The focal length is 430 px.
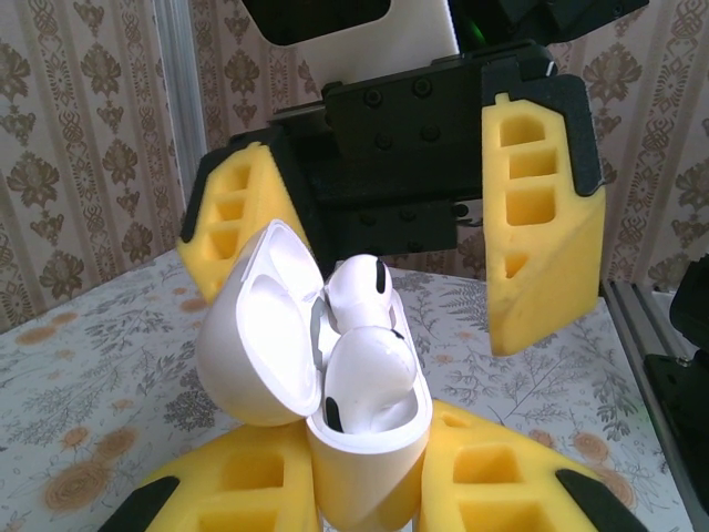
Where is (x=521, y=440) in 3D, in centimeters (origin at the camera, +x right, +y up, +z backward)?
(2.7, -2.8, -7.0)

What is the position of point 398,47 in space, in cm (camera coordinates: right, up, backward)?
(1.3, 7.1, -13.8)

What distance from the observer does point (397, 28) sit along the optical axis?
5.23 inches

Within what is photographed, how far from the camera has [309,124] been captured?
0.513 feet

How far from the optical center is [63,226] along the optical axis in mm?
610

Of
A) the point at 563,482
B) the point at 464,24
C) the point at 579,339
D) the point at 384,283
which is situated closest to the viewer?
the point at 563,482

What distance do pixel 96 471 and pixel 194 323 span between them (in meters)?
0.226

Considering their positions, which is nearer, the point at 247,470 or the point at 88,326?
the point at 247,470

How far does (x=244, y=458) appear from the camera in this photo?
69 mm

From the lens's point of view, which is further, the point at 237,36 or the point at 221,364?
the point at 237,36

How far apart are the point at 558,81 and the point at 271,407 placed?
10.6 centimetres

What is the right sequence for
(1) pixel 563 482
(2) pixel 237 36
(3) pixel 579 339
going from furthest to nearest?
(2) pixel 237 36, (3) pixel 579 339, (1) pixel 563 482

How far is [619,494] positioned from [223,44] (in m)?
0.803

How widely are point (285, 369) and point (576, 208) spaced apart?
69 mm

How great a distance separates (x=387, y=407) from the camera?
0.234ft

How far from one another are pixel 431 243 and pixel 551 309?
0.080 meters

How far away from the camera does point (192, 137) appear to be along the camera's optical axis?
794 mm

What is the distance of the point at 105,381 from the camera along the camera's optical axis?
435 millimetres

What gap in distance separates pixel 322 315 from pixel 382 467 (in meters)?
0.037

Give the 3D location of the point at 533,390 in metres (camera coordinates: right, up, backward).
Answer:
(0.174, -0.123, -0.426)

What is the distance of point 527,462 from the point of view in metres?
0.064

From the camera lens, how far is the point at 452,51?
0.140m

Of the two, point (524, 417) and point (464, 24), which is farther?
point (524, 417)
